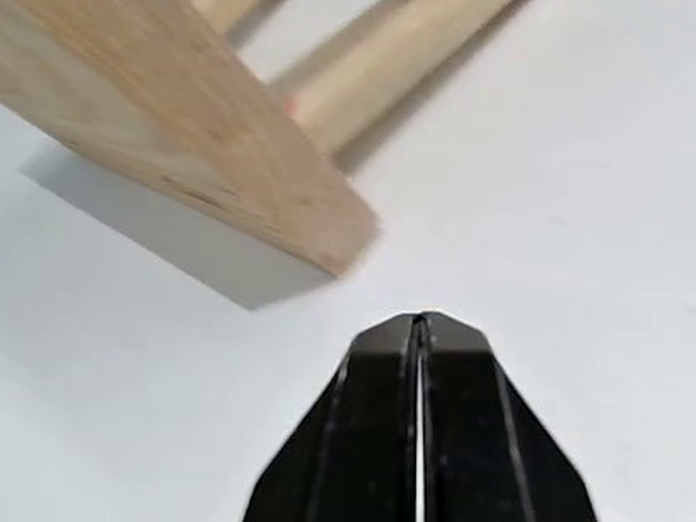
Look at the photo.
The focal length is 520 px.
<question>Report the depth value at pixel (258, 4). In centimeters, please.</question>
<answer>Estimated at 35.7 centimeters.</answer>
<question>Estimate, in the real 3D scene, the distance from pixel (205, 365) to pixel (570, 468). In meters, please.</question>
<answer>0.140 meters</answer>
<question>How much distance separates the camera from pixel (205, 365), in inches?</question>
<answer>About 7.0 inches.</answer>
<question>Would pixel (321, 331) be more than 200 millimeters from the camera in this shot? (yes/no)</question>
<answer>No.</answer>
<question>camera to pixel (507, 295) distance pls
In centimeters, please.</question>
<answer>Its depth is about 14.0 centimeters.</answer>
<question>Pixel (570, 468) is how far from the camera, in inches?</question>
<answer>The depth is 2.4 inches.</answer>
